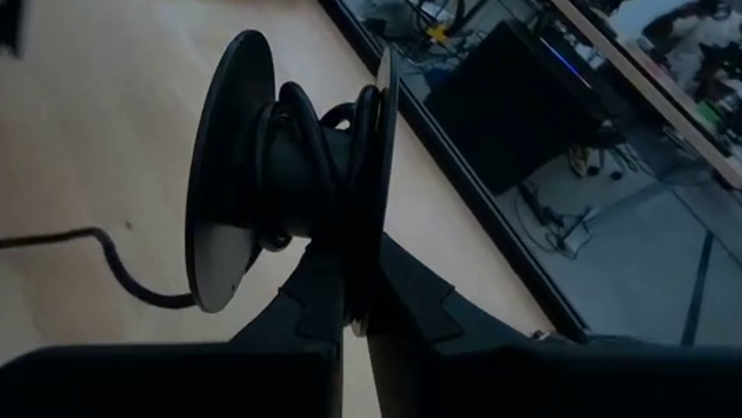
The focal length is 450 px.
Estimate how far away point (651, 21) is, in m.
2.398
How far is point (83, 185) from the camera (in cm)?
25.1
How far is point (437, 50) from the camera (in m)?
2.537
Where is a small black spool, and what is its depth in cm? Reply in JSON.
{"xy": [291, 170], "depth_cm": 11.1}
